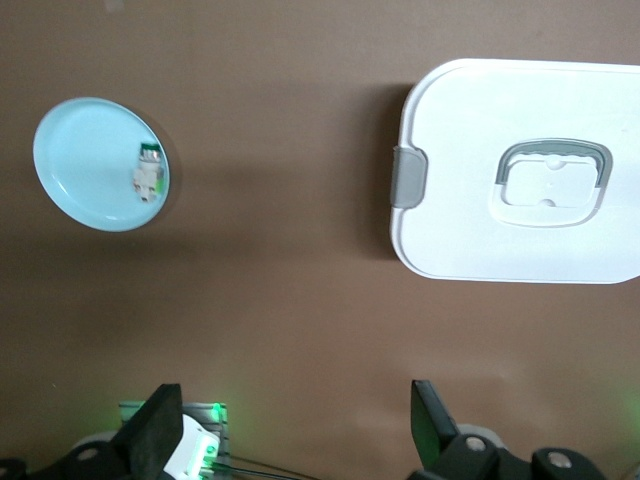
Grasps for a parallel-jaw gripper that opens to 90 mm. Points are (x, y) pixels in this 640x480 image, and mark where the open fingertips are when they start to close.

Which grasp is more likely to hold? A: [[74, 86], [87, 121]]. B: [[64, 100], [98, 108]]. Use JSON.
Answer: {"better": "A", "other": "slips"}

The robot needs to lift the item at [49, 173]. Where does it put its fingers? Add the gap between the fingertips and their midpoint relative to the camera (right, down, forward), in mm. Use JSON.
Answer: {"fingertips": [[134, 162], [179, 173]], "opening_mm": 64, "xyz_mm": [-236, -108, 549]}

